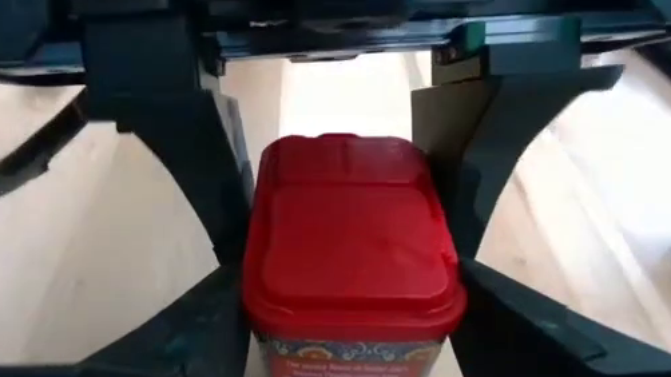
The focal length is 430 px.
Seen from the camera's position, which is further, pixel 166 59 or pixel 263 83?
pixel 263 83

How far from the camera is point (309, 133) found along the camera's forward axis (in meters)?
0.269

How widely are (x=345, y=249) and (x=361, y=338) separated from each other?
0.017 metres

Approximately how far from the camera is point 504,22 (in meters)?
0.093

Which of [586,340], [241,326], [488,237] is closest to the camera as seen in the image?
[586,340]

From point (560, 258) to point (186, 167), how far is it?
0.647 feet

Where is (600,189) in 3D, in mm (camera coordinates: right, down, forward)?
(156, 1, 269)

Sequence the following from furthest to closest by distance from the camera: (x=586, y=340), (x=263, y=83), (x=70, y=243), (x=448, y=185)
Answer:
(x=263, y=83), (x=70, y=243), (x=448, y=185), (x=586, y=340)

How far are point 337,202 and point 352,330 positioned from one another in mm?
28

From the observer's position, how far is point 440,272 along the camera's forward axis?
85 mm

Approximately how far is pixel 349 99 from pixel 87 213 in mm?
179

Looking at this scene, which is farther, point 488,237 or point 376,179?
point 488,237

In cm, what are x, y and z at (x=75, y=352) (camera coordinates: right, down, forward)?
(-9.7, 6.1, 15.2)

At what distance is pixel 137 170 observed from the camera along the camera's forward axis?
0.739 ft

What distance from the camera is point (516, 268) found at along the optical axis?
0.215 metres

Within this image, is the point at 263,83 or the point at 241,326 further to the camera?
the point at 263,83

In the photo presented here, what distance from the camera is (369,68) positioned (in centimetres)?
33.7

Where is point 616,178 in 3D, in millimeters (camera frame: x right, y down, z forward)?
(171, -6, 279)

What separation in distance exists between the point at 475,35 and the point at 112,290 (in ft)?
0.533

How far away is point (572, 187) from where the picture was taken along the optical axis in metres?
0.266

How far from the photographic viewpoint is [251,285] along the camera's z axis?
0.082 m

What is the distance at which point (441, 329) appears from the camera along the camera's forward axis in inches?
3.22

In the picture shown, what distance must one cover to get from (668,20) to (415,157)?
0.055 metres
